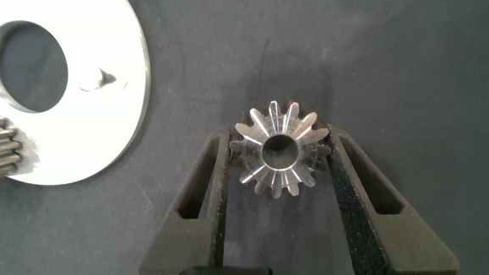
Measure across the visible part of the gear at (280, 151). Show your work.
Physical size ≈ 3.7 cm
Opposite edges: (274, 101), (285, 186)
Apparent size = √((285 − 274)² + (186 − 101)²) = 86 px
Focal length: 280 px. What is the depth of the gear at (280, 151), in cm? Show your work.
Depth = focal length × physical size / apparent size = 280 × 3.7 / 86 = 12.0 cm
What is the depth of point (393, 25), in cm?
13.7
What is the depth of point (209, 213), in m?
0.077
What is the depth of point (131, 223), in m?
0.176
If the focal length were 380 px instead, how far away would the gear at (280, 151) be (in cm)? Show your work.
Depth = focal length × physical size / apparent size = 380 × 3.7 / 86 = 16.3 cm
